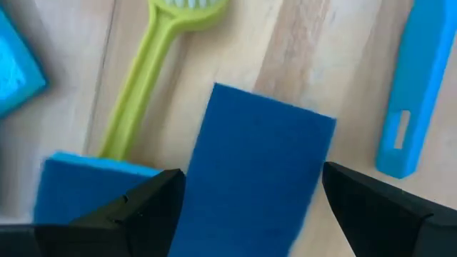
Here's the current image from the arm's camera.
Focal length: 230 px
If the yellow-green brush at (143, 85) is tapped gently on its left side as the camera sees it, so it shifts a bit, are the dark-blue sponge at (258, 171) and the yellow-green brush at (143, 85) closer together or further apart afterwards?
Closer together.
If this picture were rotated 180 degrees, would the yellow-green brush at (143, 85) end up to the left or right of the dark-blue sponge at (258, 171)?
Right.
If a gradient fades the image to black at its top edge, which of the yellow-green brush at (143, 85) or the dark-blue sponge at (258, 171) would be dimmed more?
The yellow-green brush.
